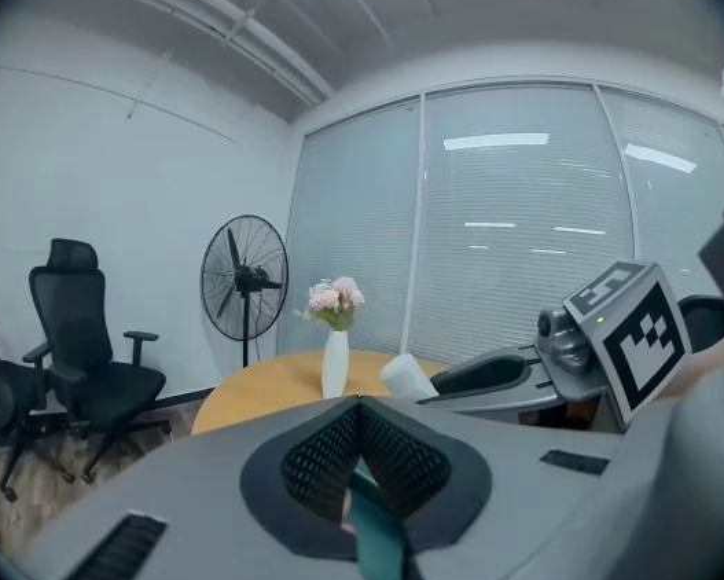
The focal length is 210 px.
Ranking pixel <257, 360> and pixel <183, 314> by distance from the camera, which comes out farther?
pixel <257, 360>
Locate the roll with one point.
<405, 375>
